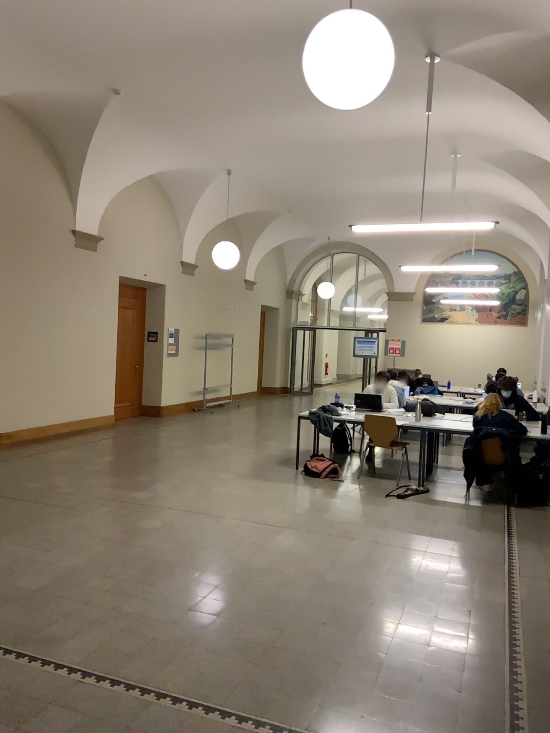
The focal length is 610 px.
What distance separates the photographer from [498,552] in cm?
484

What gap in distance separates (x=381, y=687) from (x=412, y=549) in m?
1.99

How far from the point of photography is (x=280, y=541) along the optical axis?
4.93 meters

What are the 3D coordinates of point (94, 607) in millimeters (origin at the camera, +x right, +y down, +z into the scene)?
(-1066, 1478, 3619)

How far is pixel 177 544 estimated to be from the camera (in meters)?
4.75

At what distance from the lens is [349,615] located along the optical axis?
3664mm

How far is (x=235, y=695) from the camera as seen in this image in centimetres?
280

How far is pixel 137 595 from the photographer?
150 inches

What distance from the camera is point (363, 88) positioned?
10.6 feet

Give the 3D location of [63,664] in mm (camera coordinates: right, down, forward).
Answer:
(-1035, 1501, 2988)

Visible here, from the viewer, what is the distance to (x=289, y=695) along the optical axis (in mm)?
2824

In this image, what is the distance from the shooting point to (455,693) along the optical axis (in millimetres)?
2926

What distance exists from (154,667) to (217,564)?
1402 mm

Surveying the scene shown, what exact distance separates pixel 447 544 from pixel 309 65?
375cm

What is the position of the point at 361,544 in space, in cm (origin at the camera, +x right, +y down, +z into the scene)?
(70, 150, 493)
